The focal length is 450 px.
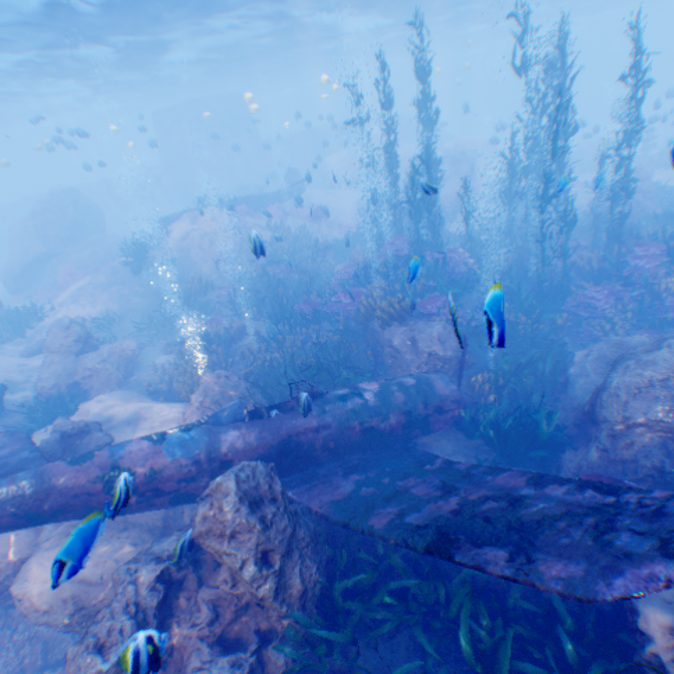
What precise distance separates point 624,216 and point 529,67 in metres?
5.88

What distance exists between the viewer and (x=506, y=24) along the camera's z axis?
166 ft

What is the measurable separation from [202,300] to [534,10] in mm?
45889

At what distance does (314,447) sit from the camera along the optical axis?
843cm

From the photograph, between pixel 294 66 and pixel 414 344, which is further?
pixel 294 66

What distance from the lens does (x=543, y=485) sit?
18.5ft

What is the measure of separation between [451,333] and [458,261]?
5252mm

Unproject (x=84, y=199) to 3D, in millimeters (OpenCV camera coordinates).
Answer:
(-19005, -10144, 33515)

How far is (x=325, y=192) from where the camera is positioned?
35.9m

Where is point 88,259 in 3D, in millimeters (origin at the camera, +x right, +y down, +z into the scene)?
(-14963, -4538, 26585)

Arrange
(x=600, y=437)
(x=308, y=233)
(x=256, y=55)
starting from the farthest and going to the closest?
(x=256, y=55) > (x=308, y=233) > (x=600, y=437)

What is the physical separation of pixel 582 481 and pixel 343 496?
11.5 ft

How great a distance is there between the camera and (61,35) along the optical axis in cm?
2329

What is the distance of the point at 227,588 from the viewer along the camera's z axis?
19.0 feet

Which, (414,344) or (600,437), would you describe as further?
(414,344)

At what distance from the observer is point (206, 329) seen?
14715 mm

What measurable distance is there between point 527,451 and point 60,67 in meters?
35.9

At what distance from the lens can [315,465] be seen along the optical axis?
28.3 feet

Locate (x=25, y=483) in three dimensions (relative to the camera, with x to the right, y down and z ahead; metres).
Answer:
(-4.89, 2.32, 6.66)

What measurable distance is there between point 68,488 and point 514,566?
6605 millimetres

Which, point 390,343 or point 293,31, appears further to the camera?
point 293,31

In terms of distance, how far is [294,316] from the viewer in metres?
15.4

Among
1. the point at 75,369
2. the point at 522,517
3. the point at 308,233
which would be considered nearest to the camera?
the point at 522,517
